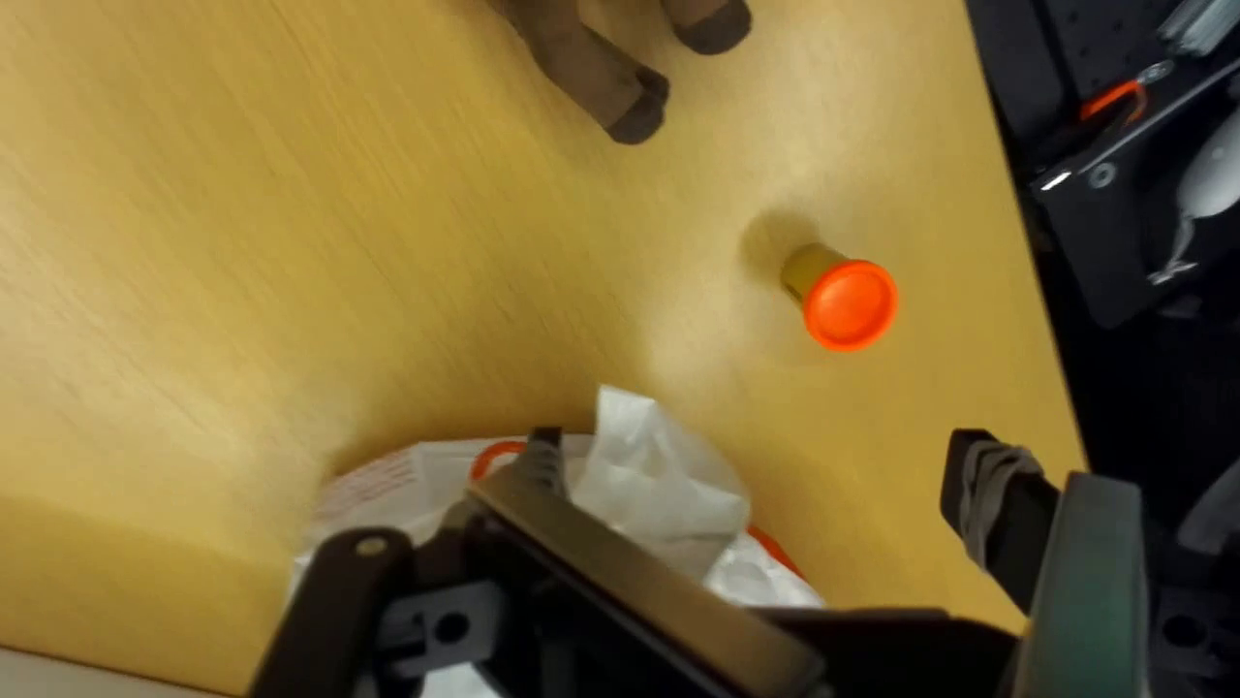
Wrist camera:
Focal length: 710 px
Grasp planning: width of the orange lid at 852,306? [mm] 50
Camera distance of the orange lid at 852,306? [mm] 382
